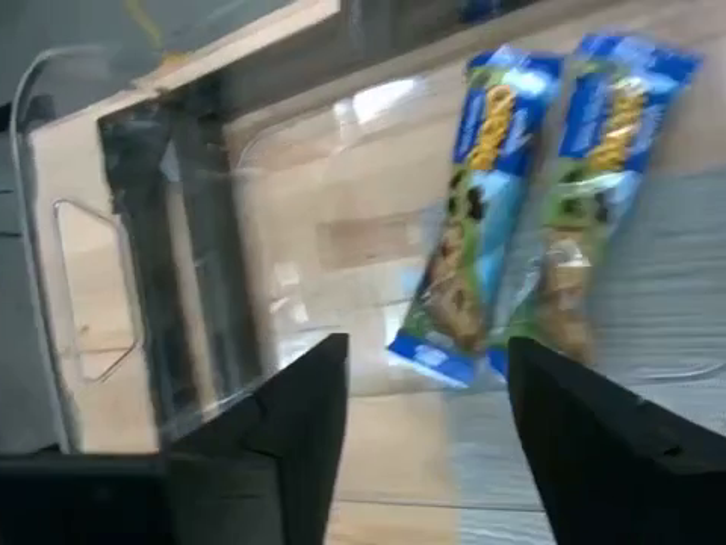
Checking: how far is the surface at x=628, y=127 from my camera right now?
Approximately 16.6cm

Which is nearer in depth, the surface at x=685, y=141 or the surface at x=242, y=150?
The surface at x=685, y=141

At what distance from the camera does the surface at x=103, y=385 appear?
Approximately 32.8cm

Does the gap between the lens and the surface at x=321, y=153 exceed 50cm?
No

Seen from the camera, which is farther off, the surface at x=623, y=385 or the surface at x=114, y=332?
The surface at x=114, y=332

